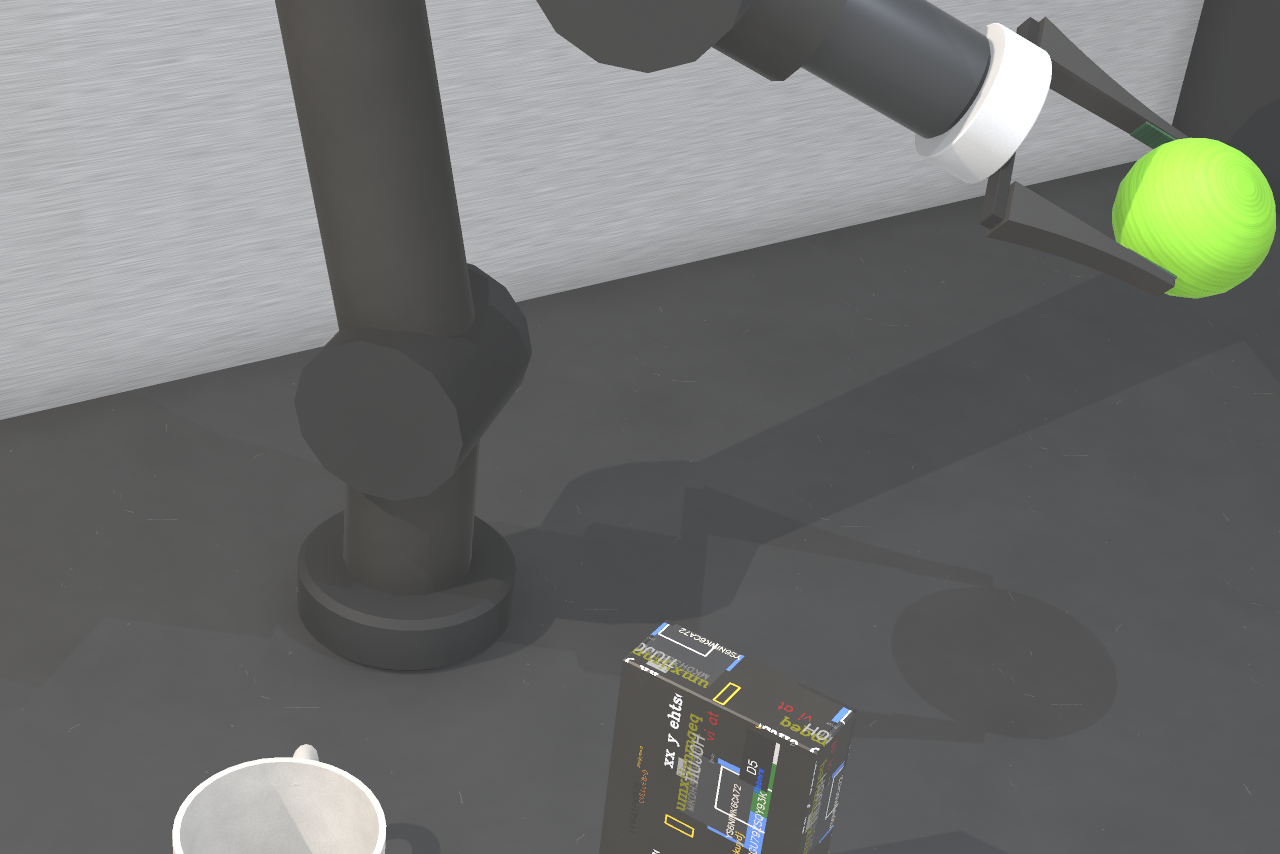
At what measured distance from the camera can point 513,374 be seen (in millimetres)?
1077

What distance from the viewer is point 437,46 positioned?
131.5cm

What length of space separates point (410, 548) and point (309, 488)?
173 mm

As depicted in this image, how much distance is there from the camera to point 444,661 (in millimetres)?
1103

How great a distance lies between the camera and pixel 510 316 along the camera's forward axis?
1079 mm

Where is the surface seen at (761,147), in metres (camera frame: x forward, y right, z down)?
(1.523, 0.091, -0.208)

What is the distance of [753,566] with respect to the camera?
121.7 cm

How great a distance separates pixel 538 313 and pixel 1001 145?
644 mm

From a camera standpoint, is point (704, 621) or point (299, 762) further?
point (704, 621)

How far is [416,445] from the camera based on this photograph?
3.373ft

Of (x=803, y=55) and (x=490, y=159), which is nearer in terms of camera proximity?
(x=803, y=55)

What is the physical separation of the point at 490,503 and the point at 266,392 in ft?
0.605

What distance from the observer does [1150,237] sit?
874mm

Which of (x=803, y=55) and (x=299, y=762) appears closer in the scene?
(x=803, y=55)

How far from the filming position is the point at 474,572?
1.126 metres

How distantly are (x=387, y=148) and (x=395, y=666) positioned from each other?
28.9 centimetres

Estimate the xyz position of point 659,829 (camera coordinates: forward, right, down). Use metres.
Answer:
(0.902, 0.009, 0.178)

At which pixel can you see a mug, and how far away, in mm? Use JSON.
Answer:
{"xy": [281, 810], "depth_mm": 925}
